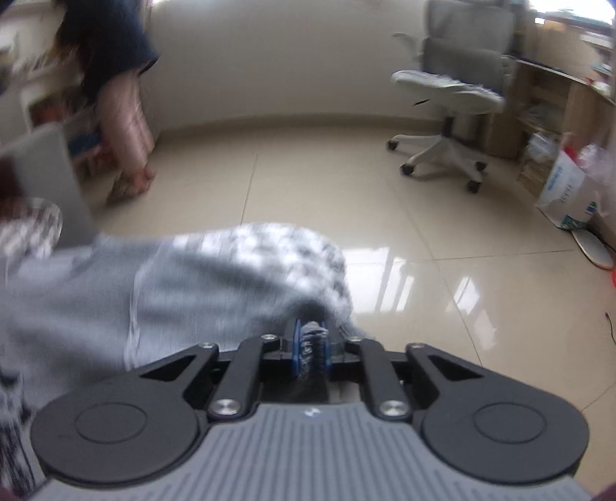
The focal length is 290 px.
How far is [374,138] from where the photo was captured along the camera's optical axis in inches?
63.35

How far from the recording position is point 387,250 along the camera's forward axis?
85.7 centimetres

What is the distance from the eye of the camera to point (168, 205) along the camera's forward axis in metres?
1.10

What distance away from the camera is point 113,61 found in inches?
29.30

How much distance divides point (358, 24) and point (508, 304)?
69.09 inches

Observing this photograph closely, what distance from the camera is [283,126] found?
5.898 feet

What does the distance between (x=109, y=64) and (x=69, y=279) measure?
3.711 feet

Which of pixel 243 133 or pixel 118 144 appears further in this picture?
pixel 243 133

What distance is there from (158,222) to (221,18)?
1.37 m

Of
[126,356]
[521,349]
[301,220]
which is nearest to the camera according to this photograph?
[126,356]

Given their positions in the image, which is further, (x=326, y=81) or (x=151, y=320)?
(x=326, y=81)

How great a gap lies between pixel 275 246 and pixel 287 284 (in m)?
0.06

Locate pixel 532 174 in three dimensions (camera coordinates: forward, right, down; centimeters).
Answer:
(115.1, 120.1, -43.8)

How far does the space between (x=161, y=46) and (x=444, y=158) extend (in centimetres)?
188.7

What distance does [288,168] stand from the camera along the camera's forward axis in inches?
51.46

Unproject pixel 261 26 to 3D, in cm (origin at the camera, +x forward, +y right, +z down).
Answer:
(133.7, -29.7, -142.1)

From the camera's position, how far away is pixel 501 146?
4.941 feet

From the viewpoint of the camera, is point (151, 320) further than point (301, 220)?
No

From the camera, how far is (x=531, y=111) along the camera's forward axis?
1.23 meters

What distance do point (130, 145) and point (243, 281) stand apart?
1234 millimetres

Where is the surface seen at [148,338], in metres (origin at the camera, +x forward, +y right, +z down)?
(0.157, -0.104, 0.053)

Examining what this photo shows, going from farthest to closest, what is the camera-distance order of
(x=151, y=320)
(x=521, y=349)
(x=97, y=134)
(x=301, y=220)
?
(x=97, y=134) → (x=301, y=220) → (x=521, y=349) → (x=151, y=320)

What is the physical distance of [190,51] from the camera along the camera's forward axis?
54.11 inches
